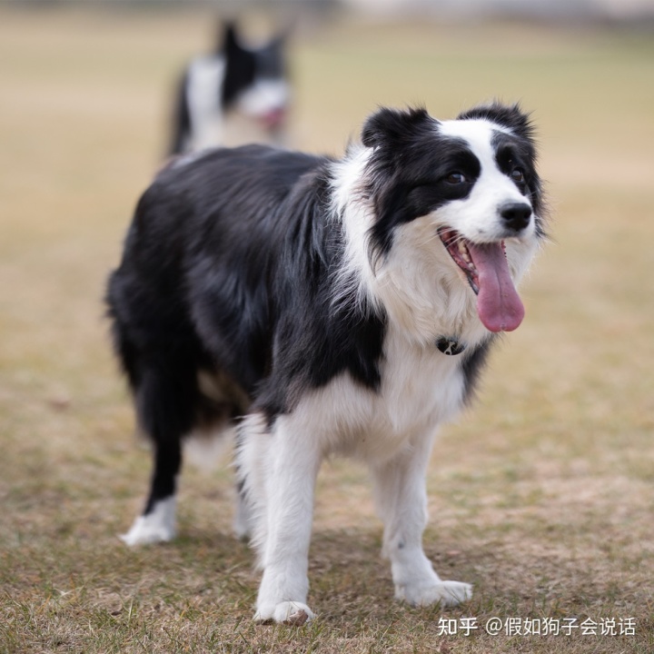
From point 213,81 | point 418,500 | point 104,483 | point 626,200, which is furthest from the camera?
point 626,200

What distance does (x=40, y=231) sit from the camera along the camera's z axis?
2375cm

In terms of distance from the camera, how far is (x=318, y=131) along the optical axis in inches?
1630

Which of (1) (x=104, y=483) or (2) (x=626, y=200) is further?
(2) (x=626, y=200)

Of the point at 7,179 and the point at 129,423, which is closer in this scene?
the point at 129,423

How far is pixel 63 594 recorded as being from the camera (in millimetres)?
7043

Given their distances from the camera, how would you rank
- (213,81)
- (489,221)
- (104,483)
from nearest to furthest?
(489,221), (104,483), (213,81)

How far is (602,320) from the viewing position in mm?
16453

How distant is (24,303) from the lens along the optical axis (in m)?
17.2

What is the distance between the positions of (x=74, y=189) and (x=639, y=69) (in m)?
45.5

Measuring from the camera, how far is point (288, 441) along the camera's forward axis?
6875 millimetres

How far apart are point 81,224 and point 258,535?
705 inches

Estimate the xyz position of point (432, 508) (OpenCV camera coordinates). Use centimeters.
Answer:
(53, 90, 948)

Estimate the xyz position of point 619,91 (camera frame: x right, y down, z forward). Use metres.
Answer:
(9.30, -7.50, 60.62)

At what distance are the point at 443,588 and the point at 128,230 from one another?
8.78 ft

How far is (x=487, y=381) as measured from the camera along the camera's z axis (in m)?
13.4

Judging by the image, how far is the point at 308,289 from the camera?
270 inches

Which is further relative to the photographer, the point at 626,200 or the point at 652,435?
the point at 626,200

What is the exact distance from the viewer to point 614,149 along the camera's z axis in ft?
128

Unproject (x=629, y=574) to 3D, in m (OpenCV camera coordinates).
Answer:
(1.23, 1.00, 7.72)

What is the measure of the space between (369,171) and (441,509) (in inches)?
127

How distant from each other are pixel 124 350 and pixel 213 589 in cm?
182

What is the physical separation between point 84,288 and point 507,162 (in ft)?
41.8
